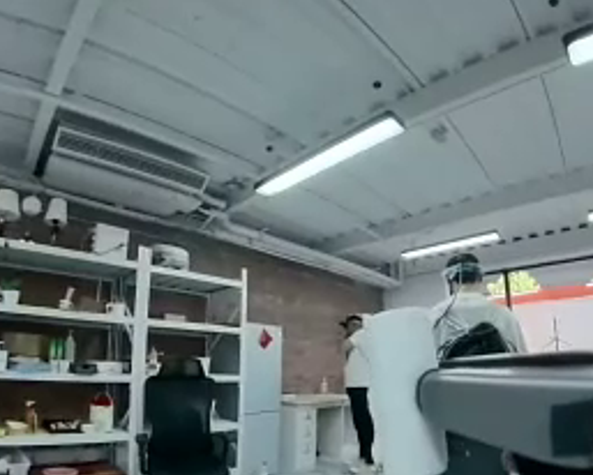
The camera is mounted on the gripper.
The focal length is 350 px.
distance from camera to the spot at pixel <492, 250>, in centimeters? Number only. 511.4
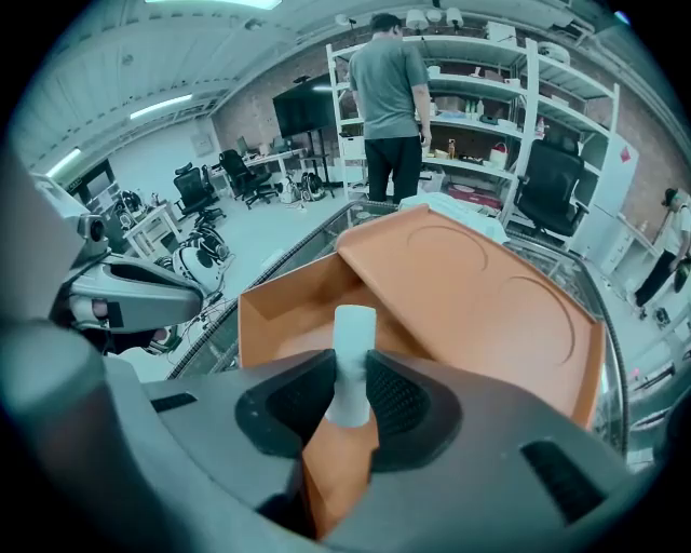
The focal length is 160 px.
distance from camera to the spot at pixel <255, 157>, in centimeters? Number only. 277.0
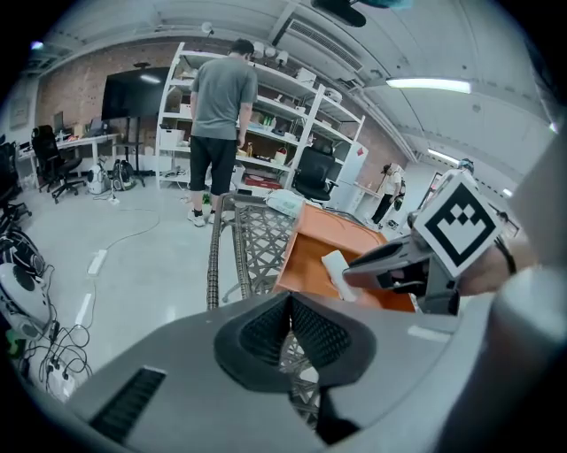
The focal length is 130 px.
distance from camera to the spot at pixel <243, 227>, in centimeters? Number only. 31.0
